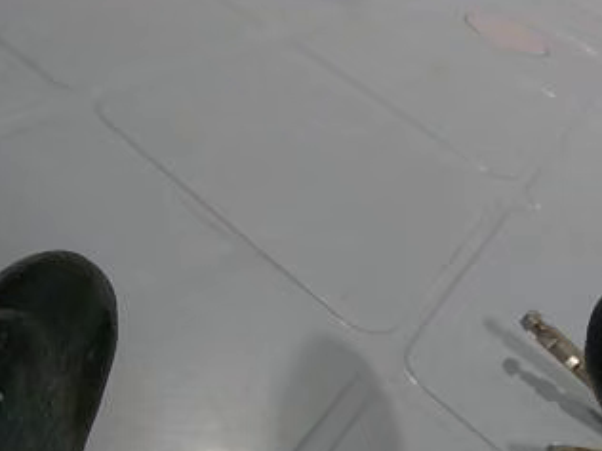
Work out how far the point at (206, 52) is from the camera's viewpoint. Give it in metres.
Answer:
0.278 m
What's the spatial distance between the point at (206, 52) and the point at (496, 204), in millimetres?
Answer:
116 mm
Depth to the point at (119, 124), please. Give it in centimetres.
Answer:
21.9 cm
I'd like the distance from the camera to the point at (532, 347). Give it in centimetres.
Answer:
18.7 cm
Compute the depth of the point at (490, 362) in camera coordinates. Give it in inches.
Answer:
7.0 in
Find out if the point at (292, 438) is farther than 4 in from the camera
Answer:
yes
